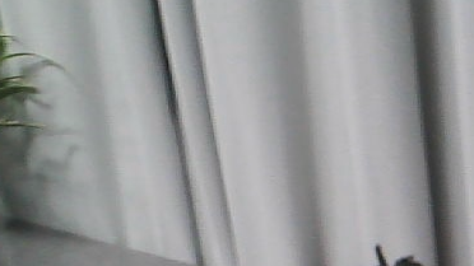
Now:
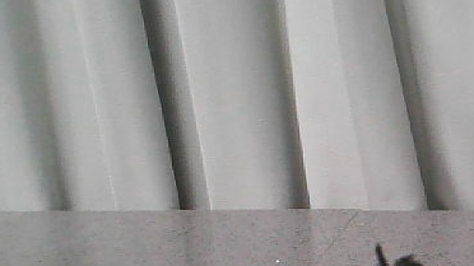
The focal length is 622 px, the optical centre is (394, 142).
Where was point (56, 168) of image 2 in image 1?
[314, 244]
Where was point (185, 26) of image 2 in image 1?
[465, 117]
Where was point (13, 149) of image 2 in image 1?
[274, 219]
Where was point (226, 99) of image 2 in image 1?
out of view
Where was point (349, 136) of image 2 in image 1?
out of view
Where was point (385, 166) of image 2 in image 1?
out of view
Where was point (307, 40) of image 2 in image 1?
out of view
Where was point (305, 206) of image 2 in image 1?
out of view
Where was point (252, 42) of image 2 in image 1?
out of view
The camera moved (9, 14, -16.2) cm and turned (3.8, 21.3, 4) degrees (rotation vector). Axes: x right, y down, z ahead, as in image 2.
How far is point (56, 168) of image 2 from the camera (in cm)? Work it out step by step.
Match in image 1: (314, 244)
Lens distortion: small
With the camera's turn undone = (314, 244) rotated by (-3.8, -21.3, -4) degrees = (62, 318)
Parallax in y = 318 - 168 = 150 px
Pixels from centre = 318 - 142 = 176 px
Depth = (focal length · move down - pixels from centre · move ahead) / parallax = (622 · 14 - 176 · (-16.2)) / 150 = (8708 - (-2851.2)) / 150 = 11559.2 / 150 = 77.1 cm
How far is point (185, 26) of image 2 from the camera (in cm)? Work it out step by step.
Match in image 1: (465, 117)
Lens distortion: small
With the camera's turn undone = (465, 117) rotated by (-3.8, -21.3, -4) degrees = (229, 162)
Parallax in y = 162 - 26 = 136 px
Pixels from centre = 162 - 142 = 20 px
Depth = (focal length · move down - pixels from centre · move ahead) / parallax = (622 · 14 - 20 · (-16.2)) / 136 = (8708 - (-324)) / 136 = 9032 / 136 = 66.4 cm
